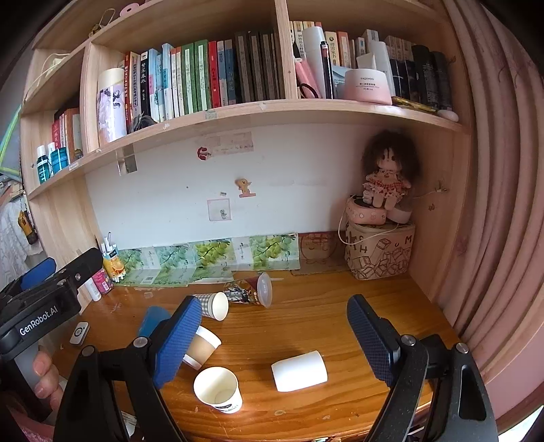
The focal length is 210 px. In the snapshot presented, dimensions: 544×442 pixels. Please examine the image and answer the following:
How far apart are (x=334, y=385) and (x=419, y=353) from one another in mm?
342

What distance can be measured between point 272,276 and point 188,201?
0.352 m

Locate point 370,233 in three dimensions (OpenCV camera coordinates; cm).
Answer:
(24.6, -1.8, 50.6)

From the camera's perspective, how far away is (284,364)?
0.322 m

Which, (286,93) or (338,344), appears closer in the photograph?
(286,93)

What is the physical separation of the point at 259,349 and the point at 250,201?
1.338 ft

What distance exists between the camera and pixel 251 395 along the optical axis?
0.310 meters

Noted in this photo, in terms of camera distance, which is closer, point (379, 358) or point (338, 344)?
point (379, 358)

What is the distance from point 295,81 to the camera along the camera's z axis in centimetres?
23.2

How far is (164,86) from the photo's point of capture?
1.034 feet

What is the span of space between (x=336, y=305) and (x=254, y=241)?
1.057 feet

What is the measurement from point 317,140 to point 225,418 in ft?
2.243

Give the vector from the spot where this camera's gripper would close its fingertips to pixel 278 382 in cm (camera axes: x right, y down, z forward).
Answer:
(0.4, 20.2, 16.5)

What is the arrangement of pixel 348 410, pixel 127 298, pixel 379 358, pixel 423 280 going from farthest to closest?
1. pixel 127 298
2. pixel 423 280
3. pixel 348 410
4. pixel 379 358

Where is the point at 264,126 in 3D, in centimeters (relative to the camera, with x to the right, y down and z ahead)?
(-3.1, -31.1, 51.3)

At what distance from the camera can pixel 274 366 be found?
324mm

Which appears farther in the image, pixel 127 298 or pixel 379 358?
pixel 127 298

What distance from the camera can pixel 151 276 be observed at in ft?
2.208

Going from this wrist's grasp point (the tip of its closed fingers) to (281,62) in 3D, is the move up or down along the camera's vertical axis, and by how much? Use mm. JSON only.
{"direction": "up", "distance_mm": 296}

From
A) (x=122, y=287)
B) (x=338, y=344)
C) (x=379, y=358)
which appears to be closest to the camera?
(x=379, y=358)

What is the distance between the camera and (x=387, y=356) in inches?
2.60

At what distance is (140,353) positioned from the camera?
6.3cm

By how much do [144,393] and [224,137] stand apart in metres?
0.595

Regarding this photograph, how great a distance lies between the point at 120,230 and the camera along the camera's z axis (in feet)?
2.101

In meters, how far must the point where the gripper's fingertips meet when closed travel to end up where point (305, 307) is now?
0.411

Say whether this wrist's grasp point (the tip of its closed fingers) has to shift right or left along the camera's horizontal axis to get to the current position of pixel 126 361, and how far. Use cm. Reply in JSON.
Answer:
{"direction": "left", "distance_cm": 5.9}

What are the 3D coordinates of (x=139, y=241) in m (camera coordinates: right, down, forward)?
(-0.504, 0.004, 0.664)
